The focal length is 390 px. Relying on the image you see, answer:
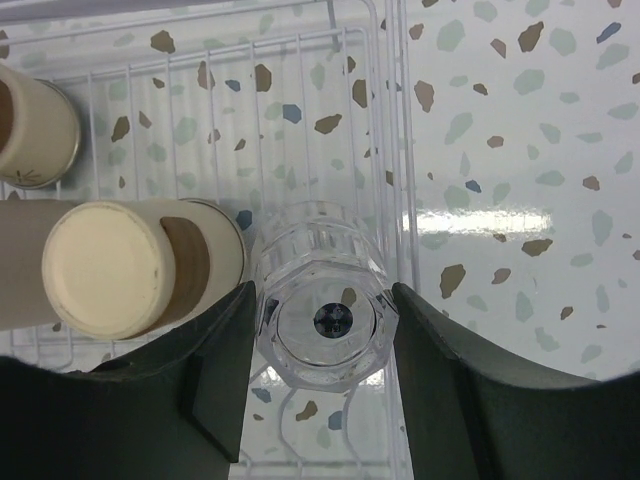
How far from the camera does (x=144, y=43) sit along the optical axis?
27.9 centimetres

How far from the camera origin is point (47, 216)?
0.780ft

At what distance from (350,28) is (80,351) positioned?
30.9 cm

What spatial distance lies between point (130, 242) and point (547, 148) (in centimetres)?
25.0

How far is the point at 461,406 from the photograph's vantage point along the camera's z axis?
71 mm

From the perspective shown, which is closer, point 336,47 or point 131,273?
point 131,273

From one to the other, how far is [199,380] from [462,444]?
0.173ft

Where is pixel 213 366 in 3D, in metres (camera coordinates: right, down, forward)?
(-0.026, 0.028, 0.091)

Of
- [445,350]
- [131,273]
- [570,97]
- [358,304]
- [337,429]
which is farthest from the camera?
[337,429]

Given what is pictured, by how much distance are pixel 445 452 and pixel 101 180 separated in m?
0.298

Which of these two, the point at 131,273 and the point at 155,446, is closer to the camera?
the point at 155,446

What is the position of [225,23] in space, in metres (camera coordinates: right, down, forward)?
(-0.071, -0.155, 0.271)

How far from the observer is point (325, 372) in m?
0.137

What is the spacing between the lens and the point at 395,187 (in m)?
0.265

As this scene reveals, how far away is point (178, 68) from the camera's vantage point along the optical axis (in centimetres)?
27.7

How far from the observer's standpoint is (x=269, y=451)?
28.7 centimetres

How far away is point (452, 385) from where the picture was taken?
76 millimetres

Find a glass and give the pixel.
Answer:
(322, 323)
